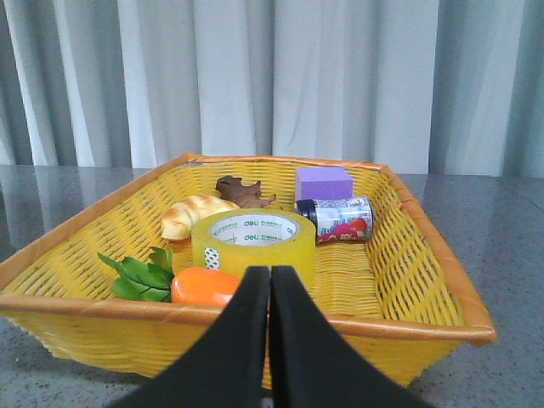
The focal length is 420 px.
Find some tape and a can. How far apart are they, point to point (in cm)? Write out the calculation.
Tape: pixel (273, 229), depth ≈ 40.0 cm
Can: pixel (346, 218), depth ≈ 42.8 cm
Offset in the image plane ≈ 7.6 cm
Depth offset = 42.8 - 40.0 = 2.8 cm
Straight-line distance = √(offset in the image plane² + depth offset²) = √(7.6² + 2.8²) = 8.1 cm
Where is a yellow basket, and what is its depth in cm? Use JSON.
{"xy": [397, 293], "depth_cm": 31.4}
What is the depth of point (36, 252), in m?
0.283
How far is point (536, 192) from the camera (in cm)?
63.7
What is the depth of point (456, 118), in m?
0.701
